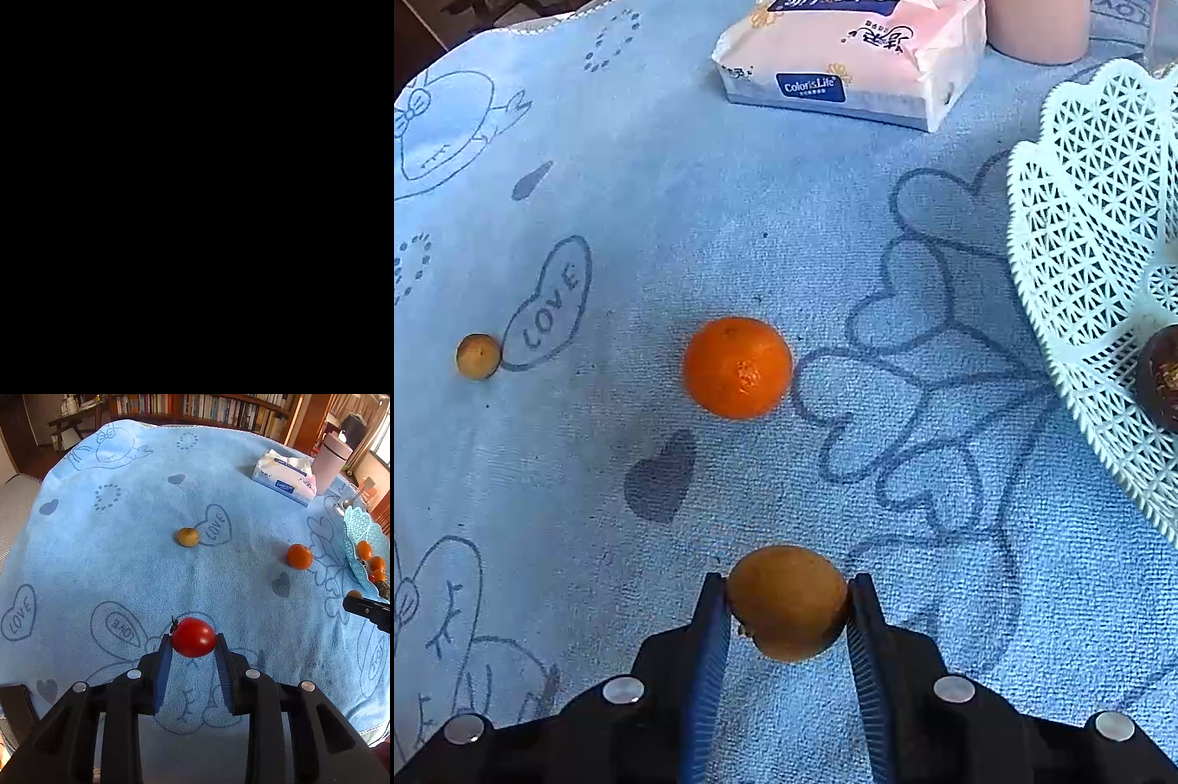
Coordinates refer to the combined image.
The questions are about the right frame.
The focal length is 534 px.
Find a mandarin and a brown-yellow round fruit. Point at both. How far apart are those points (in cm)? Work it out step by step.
Mandarin: pixel (738, 367), depth ~ 17.9 cm
Brown-yellow round fruit: pixel (787, 601), depth ~ 10.5 cm
Offset in the image plane ~ 6.2 cm
Depth offset = 17.9 - 10.5 = 7.4 cm
Straight-line distance = sqrt(offset in the image plane**2 + depth offset**2) = sqrt(6.2**2 + 7.4**2) = 9.7 cm
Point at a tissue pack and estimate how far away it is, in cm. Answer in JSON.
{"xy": [850, 60], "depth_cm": 19.4}
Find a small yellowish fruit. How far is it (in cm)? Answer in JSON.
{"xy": [480, 356], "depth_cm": 24.4}
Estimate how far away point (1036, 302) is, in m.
0.132
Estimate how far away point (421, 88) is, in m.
0.304
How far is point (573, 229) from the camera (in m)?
0.268
